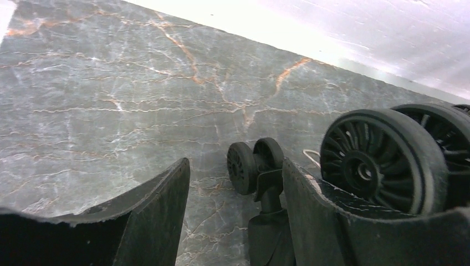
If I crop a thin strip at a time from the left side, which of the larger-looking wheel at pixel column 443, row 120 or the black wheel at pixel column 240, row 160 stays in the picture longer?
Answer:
the larger-looking wheel
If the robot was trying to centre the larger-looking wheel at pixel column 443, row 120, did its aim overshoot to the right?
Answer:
no
